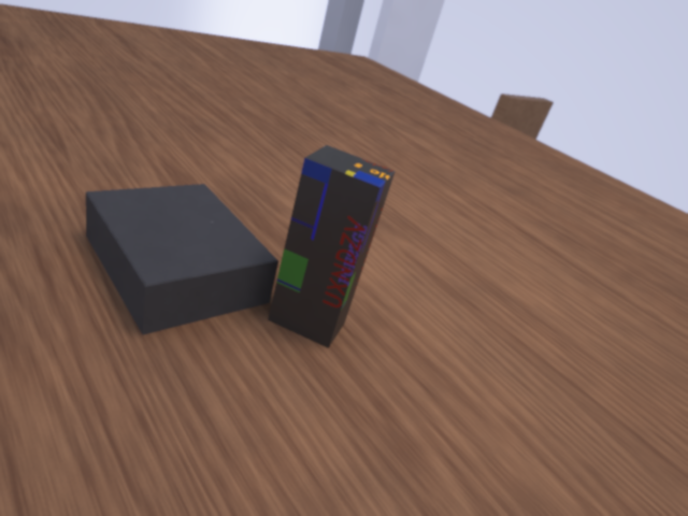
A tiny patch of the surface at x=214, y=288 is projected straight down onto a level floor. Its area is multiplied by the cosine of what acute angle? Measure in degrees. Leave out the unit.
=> 90
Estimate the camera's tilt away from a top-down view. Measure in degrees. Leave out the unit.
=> 60
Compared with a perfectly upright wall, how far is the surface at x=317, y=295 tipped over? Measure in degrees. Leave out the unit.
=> 0
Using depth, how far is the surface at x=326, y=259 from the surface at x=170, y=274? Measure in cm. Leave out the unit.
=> 8.2
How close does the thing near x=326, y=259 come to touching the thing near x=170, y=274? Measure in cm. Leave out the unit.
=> 0.7
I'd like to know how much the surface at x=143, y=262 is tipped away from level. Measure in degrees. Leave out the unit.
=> 0
